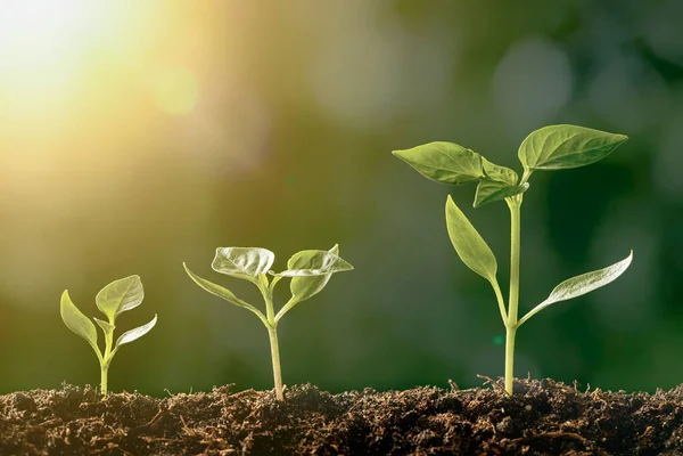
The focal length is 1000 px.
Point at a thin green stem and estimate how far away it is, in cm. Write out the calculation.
Location: (512, 286)
Edge pixels: (508, 393), (517, 195)
Apparent span = √((517 − 508)² + (393 − 195)²) = 198 px
True span ≈ 6.9 cm
Distance = focal length × true span ÷ apparent span = 1000 × 6.9 ÷ 198 = 34.8 cm
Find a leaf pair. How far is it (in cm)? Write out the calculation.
Location: (529, 157)
Edge pixels: (393, 153), (625, 139)
Apparent span = √((625 − 393)² + (153 − 139)²) = 232 px
True span ≈ 7.9 cm
Distance = focal length × true span ÷ apparent span = 1000 × 7.9 ÷ 232 = 34.1 cm
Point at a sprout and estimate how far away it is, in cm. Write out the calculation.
Location: (512, 194)
Edge pixels: (510, 392), (521, 144)
Apparent span = √((521 − 510)² + (392 − 144)²) = 248 px
True span ≈ 8.5 cm
Distance = focal length × true span ÷ apparent span = 1000 × 8.5 ÷ 248 = 34.3 cm
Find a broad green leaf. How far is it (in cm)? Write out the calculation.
Location: (581, 285)
Edge pixels: (517, 323), (632, 259)
Apparent span = √((632 − 517)² + (323 − 259)²) = 132 px
True span ≈ 4.6 cm
Distance = focal length × true span ÷ apparent span = 1000 × 4.6 ÷ 132 = 34.8 cm
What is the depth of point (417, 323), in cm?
45.9
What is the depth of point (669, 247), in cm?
45.5
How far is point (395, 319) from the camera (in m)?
0.46
